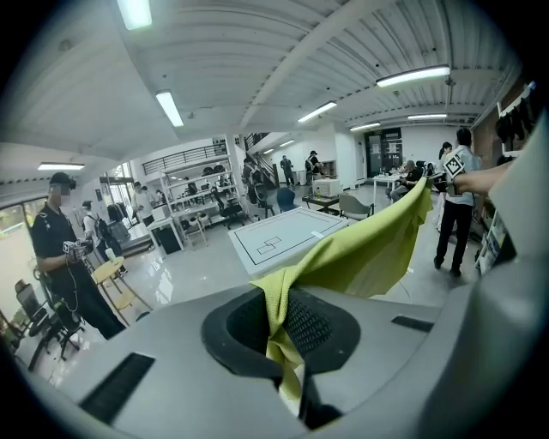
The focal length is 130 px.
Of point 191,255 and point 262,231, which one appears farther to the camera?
point 191,255

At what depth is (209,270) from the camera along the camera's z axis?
242.6 centimetres

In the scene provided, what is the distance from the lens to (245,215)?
5145 mm

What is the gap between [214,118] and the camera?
360.7cm

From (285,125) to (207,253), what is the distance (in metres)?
6.465

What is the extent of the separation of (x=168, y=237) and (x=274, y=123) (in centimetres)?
626.8

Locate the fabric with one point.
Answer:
[343,258]

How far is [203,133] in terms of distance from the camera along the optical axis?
422.7 cm

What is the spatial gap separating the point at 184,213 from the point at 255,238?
4115 mm

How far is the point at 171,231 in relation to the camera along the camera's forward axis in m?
3.071

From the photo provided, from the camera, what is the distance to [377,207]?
4.033m

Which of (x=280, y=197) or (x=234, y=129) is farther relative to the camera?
(x=234, y=129)

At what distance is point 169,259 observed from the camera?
114.38 inches

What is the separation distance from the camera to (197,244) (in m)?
3.503

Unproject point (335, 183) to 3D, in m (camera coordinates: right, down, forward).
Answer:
(1.233, -0.713, 2.659)

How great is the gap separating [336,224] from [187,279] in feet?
9.495

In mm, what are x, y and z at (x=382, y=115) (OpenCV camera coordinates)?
(4849, -4776, 4228)

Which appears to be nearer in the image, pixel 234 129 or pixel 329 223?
pixel 329 223
